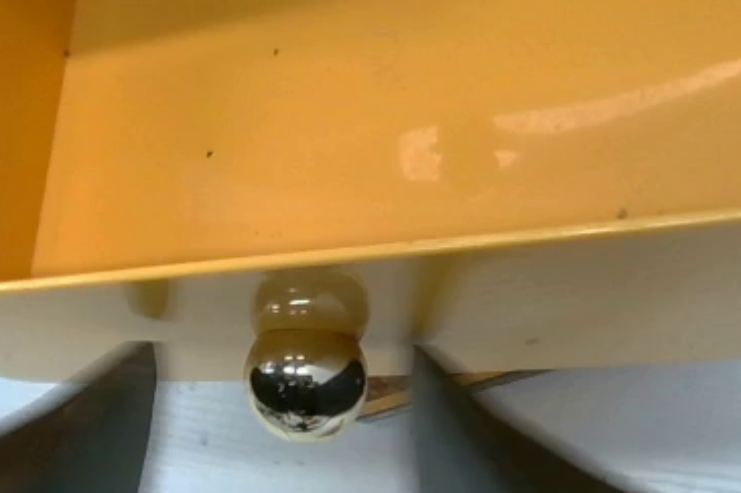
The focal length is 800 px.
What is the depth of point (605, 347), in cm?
14.9
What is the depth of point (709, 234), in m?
0.10
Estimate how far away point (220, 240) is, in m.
0.20
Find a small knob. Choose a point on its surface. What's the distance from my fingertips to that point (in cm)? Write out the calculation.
Where the fingertips would meet: at (281, 364), depth ≈ 14.9 cm
Small knob: at (307, 380), depth ≈ 13.5 cm
Forward = object depth - fingertip depth = 13.5 - 14.9 = -1.4 cm
Right of the fingertips ≈ 0.5 cm
Down from the fingertips ≈ 0.1 cm
Total distance = sqrt(forward^2 + right^2 + down^2) = sqrt((-1.4)^2 + 0.5^2 + 0.1^2) = 1.5 cm
